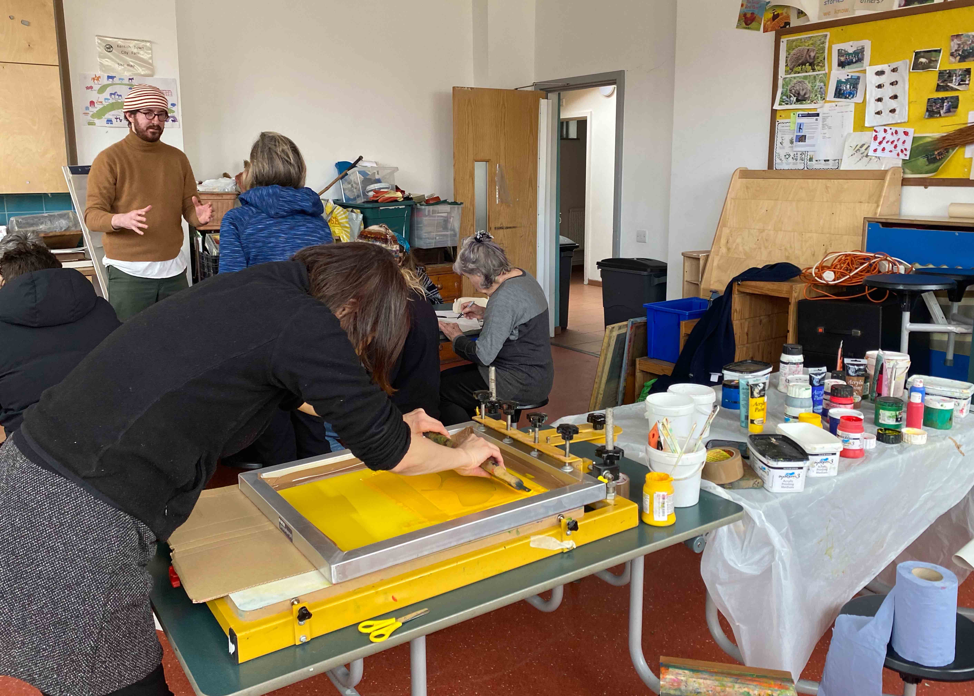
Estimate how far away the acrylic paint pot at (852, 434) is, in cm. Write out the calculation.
Edge pixels: (850, 415), (850, 458)
Actual span across the line of sight ≈ 11.1 cm
Span in the image = 458 − 415 = 43 px
Focal length ≈ 770 px
Depth = focal length × actual span ÷ span in the image = 770 × 11.1 ÷ 43 = 198.8 cm
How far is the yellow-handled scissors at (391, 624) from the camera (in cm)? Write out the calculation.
Edge pixels: (357, 627), (428, 612)
Actual span across the line of sight ≈ 11.5 cm
Span in the image = √((428 − 357)² + (627 − 612)²) = 73 px
Depth = focal length × actual span ÷ span in the image = 770 × 11.5 ÷ 73 = 121.3 cm
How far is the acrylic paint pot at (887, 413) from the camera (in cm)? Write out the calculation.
Edge pixels: (888, 396), (888, 428)
Actual span across the line of sight ≈ 9.0 cm
Span in the image = 428 − 396 = 32 px
Depth = focal length × actual span ÷ span in the image = 770 × 9.0 ÷ 32 = 216.6 cm
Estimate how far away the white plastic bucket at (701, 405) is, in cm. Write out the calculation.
Edge pixels: (693, 383), (694, 438)
Actual span across the line of sight ≈ 13.7 cm
Span in the image = √((694 − 693)² + (438 − 383)²) = 55 px
Depth = focal length × actual span ÷ span in the image = 770 × 13.7 ÷ 55 = 191.8 cm
